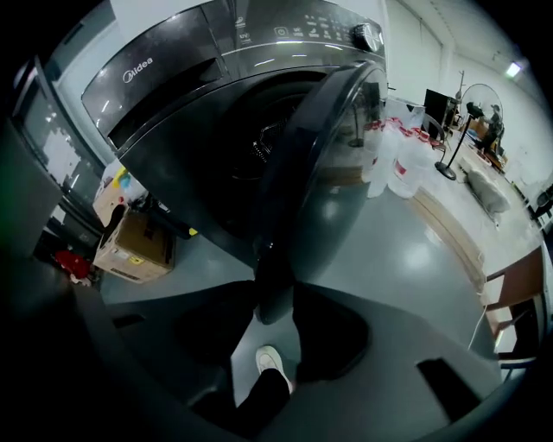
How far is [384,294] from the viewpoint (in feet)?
1.589

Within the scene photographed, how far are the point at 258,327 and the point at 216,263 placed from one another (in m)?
0.484

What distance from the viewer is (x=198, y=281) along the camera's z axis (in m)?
0.746

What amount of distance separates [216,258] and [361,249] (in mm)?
905

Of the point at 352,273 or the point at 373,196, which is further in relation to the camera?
the point at 373,196

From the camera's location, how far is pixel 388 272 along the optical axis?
53.8 centimetres

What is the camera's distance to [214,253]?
851 mm

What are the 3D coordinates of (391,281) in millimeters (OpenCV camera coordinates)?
(603, 330, 507)

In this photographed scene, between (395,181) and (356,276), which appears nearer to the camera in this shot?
(356,276)

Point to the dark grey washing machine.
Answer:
[199, 95]

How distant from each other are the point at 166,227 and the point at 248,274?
712 millimetres

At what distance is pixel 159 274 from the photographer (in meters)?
0.759

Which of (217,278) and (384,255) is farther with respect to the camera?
(217,278)

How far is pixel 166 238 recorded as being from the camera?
0.878 metres

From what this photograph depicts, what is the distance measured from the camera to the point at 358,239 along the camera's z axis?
0.665 meters

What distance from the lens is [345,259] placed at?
2.042ft

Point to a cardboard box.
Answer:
(134, 246)

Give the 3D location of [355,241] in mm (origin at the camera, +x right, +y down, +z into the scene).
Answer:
(447, 127, 663)

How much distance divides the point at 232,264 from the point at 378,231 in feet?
3.052
